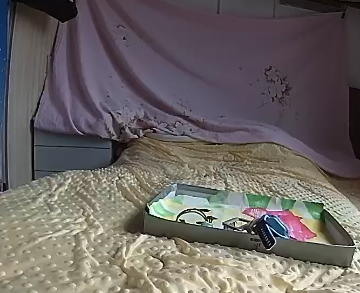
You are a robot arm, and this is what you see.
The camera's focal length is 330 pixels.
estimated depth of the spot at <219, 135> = 156.2 centimeters
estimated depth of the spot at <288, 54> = 187.5 centimeters
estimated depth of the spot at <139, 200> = 65.7 centimeters
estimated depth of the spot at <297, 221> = 65.8 centimeters
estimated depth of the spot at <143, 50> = 185.9 centimeters
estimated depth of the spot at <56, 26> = 171.4 centimeters
